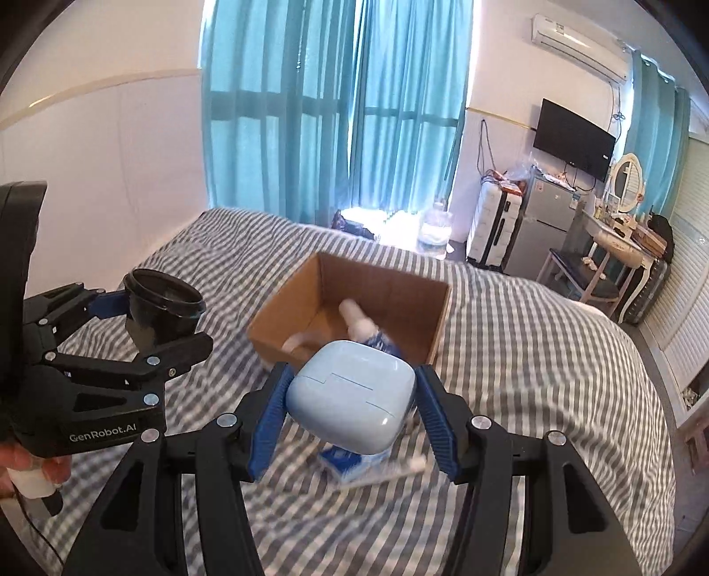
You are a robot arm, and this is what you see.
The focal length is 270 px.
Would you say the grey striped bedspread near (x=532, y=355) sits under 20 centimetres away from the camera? Nope.
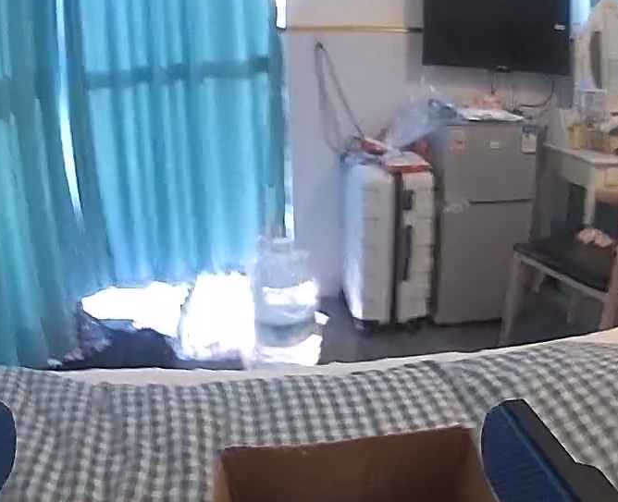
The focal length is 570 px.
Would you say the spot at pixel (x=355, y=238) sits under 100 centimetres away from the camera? Nope.
